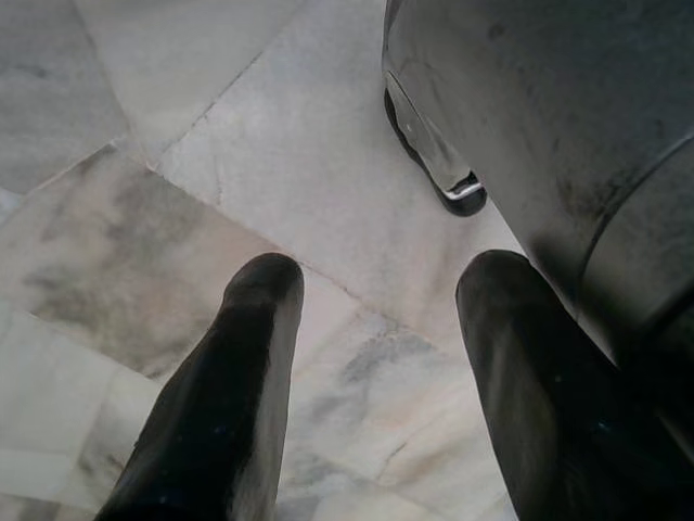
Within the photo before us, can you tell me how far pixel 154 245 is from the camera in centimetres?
58.1

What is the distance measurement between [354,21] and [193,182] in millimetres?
272

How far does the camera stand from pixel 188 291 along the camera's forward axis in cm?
60.1

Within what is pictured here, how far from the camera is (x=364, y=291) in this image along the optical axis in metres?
0.593

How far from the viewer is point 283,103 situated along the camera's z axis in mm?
516

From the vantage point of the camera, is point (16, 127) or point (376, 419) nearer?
point (16, 127)

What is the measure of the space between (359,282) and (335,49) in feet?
0.944

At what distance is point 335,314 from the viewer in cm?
60.5

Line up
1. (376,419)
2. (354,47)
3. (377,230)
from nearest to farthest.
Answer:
(354,47) < (377,230) < (376,419)

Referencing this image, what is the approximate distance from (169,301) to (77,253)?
0.138 metres

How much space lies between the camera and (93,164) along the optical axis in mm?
545

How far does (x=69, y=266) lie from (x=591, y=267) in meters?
0.672

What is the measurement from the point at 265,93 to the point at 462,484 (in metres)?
0.652

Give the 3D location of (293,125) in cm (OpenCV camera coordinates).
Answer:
(-6.9, -16.9, 52.4)

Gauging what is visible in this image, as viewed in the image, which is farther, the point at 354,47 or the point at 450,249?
the point at 450,249

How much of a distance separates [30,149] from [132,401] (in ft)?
1.261

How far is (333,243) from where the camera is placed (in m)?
0.572

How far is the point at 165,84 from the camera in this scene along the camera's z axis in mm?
511

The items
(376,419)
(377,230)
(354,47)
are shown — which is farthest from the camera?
(376,419)

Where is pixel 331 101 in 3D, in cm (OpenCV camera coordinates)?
(-2.3, -19.4, 51.3)

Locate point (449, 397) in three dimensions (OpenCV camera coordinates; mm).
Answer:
(146, 196, 645)

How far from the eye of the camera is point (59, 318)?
2.048ft

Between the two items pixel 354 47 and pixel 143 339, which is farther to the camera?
pixel 143 339
